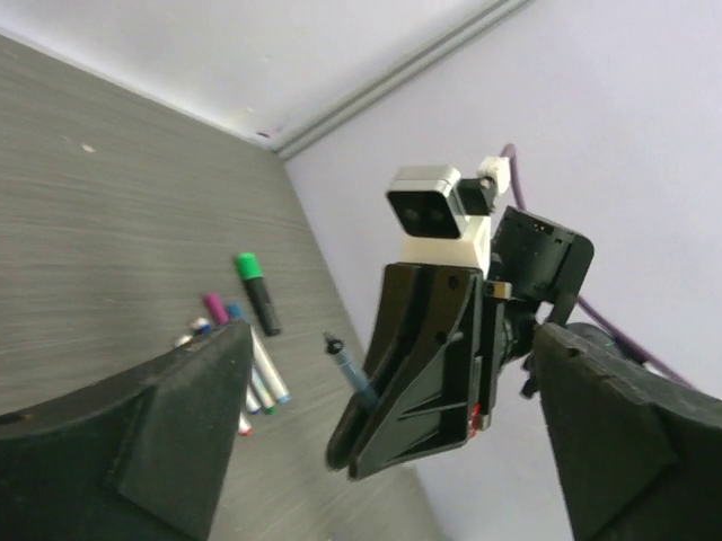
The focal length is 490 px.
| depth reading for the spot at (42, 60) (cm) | 49.1 |
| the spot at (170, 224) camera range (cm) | 53.5 |
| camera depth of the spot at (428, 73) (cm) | 79.2 |
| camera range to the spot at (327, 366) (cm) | 67.0 |
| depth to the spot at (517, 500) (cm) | 71.4 |
